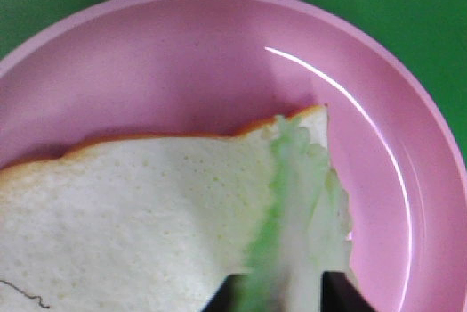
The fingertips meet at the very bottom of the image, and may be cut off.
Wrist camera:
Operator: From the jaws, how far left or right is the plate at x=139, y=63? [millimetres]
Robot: 51 mm left
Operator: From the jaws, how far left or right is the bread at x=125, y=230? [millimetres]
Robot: 54 mm left
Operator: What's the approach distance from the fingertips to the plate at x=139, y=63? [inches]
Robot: 2.5 in
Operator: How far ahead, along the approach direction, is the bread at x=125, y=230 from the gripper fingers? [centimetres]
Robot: 3.7 cm
